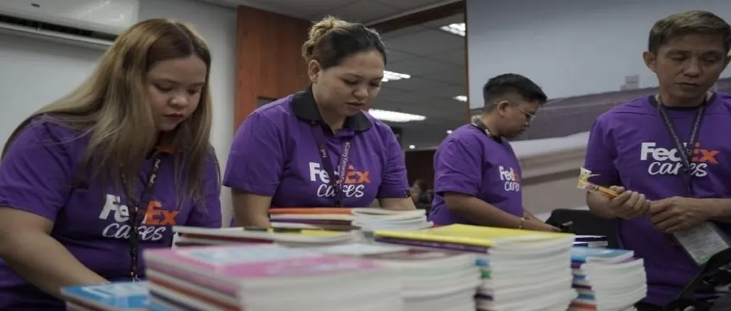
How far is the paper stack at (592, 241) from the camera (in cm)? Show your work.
Endpoints: (574, 240), (608, 241)
True span ≈ 7.1 cm
Apparent span = √((608 - 574)² + (241 - 240)²) = 34 px
Focal length ≈ 570 px
Depth = focal length · true span / apparent span = 570 · 7.1 / 34 = 119.0 cm
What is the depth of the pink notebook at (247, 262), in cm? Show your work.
Endpoints: (146, 264), (356, 258)
True span ≈ 21.4 cm
Apparent span = √((356 - 146)² + (264 - 258)²) = 210 px
Depth = focal length · true span / apparent span = 570 · 21.4 / 210 = 58.1 cm
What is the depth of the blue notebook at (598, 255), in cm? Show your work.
Endpoints: (571, 254), (633, 254)
True span ≈ 10.0 cm
Apparent span = 633 - 571 = 62 px
Depth = focal length · true span / apparent span = 570 · 10.0 / 62 = 91.9 cm
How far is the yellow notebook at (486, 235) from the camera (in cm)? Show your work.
Endpoints: (375, 232), (573, 240)
True span ≈ 29.1 cm
Apparent span = √((573 - 375)² + (240 - 232)²) = 198 px
Depth = focal length · true span / apparent span = 570 · 29.1 / 198 = 83.8 cm
